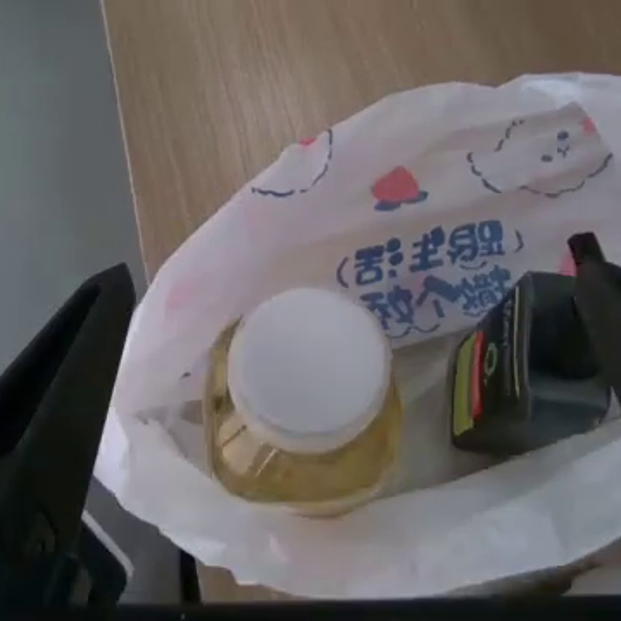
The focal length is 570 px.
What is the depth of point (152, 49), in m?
0.382
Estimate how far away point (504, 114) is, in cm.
29.7
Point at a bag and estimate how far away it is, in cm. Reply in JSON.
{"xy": [482, 190], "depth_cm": 30.5}
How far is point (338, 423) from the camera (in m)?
0.123
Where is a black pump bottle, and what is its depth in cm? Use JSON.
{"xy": [528, 361], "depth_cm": 20.7}
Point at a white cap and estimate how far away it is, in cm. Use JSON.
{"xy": [301, 401], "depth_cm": 12.5}
